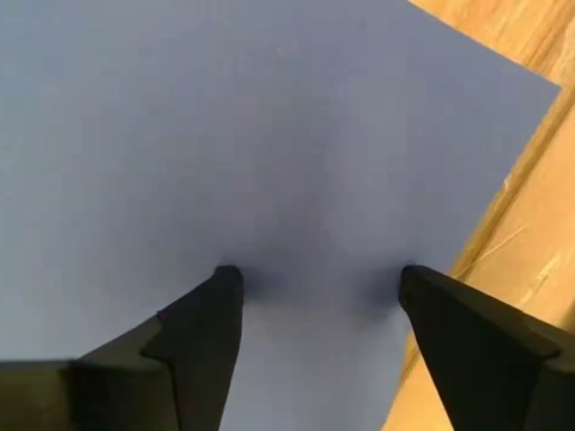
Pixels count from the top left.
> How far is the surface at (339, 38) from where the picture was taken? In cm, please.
7.9 cm
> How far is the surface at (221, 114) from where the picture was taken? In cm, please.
8.4 cm
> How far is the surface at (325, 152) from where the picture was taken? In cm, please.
8.6 cm
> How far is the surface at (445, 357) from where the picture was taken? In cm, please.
8.5 cm
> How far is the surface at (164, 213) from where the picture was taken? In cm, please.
9.1 cm
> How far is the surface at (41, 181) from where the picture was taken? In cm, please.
8.9 cm
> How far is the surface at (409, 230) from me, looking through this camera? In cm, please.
9.2 cm
